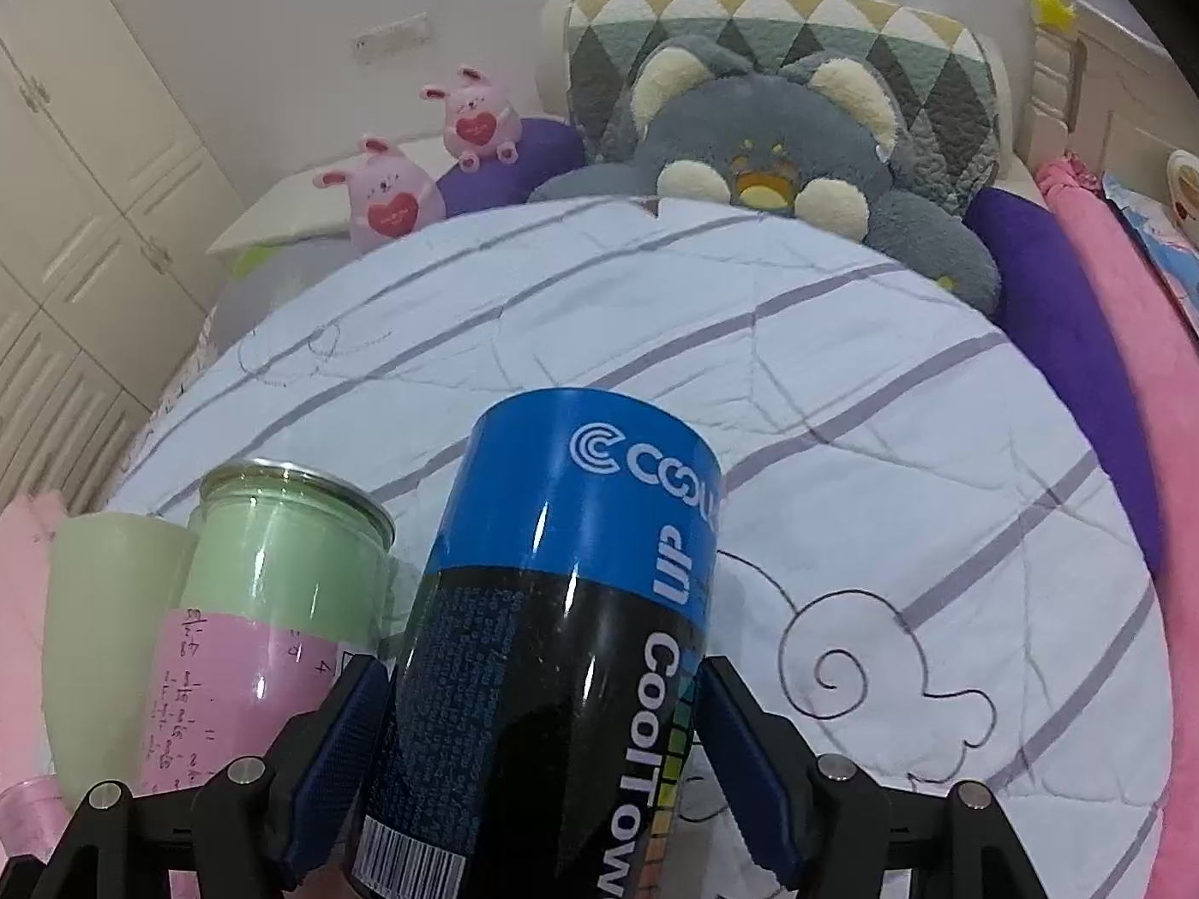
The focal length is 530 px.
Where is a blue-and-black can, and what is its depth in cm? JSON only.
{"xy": [515, 806], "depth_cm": 7.8}
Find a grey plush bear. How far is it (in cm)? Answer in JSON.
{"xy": [811, 141], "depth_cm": 43.7}
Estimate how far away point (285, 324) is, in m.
0.278
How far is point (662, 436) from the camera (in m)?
0.106
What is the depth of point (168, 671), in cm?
10.7
